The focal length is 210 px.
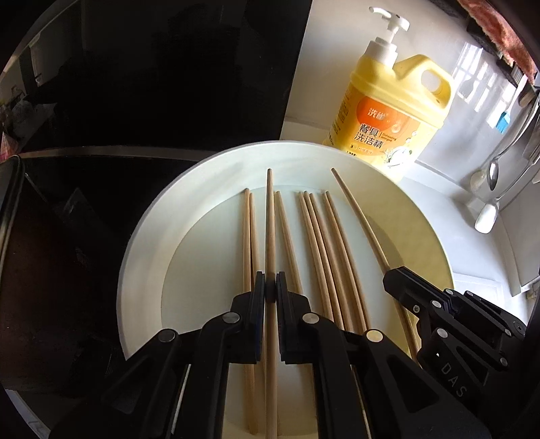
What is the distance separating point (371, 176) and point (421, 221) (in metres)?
0.07

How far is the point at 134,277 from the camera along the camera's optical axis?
116 mm

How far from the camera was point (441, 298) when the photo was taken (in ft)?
0.30

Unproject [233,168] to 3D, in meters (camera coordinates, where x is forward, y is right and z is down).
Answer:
(0.188, -0.034, -0.054)

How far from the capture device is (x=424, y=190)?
333 millimetres

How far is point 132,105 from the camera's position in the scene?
20.0cm

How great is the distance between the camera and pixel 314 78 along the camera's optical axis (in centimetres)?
23.5

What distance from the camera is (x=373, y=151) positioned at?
0.740 feet

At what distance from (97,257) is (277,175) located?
0.20 metres

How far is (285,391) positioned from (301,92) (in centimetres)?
35.8

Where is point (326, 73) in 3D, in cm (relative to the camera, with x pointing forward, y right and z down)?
(22.4, 7.8, -21.4)

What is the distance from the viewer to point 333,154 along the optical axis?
0.20 meters

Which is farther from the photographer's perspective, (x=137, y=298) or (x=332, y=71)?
(x=332, y=71)

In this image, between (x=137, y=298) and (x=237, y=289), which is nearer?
(x=137, y=298)

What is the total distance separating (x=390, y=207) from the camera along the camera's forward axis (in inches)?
8.14

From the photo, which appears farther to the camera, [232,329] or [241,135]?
[241,135]

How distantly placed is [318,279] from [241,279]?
70mm
